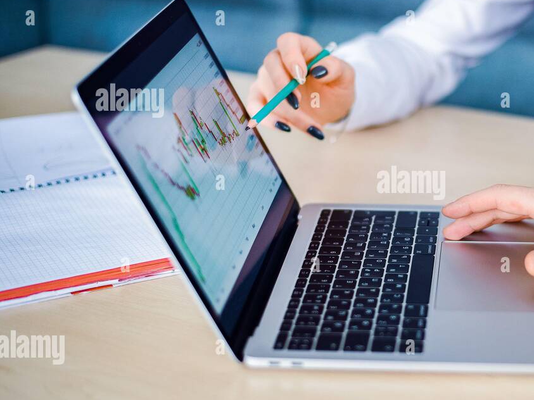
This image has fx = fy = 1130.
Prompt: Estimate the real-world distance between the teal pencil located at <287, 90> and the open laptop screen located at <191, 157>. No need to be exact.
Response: A straight line from the teal pencil located at <287, 90> to the open laptop screen located at <191, 157> would be 23 cm long.

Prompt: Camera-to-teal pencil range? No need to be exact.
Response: The z-distance from the camera to the teal pencil is 99 cm.

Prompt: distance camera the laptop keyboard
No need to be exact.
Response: The laptop keyboard sits 80 cm from the camera.

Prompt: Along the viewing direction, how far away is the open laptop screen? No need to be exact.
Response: The open laptop screen has a depth from the camera of 78 cm.

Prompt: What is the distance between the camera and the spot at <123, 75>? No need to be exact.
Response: The estimated depth of the spot at <123, 75> from the camera is 73 cm.

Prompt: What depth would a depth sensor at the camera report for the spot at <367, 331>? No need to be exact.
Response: The estimated depth of the spot at <367, 331> from the camera is 75 cm.

